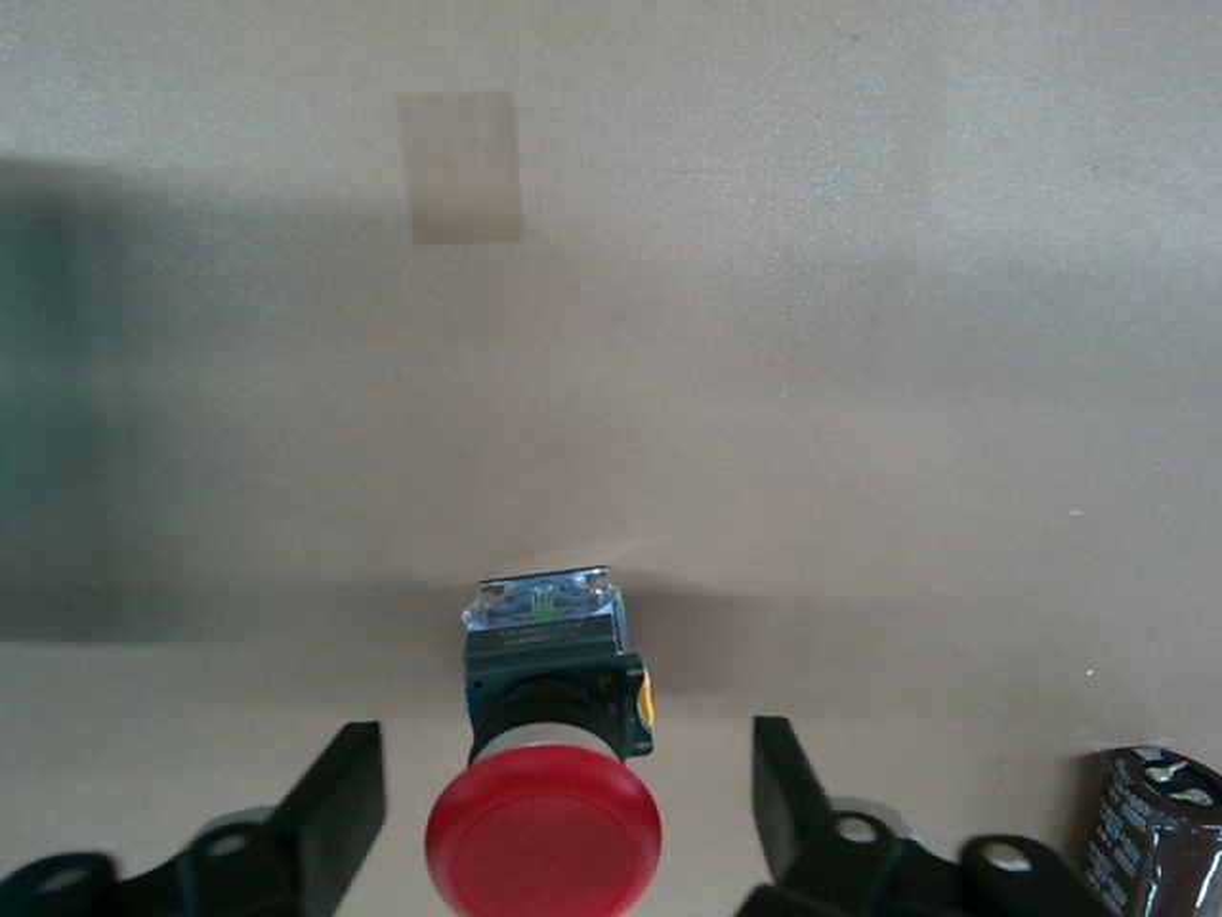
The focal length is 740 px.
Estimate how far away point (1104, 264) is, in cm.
17.1
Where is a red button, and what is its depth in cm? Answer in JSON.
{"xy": [545, 830], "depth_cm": 11.3}
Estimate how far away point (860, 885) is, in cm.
9.5
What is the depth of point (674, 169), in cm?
15.8
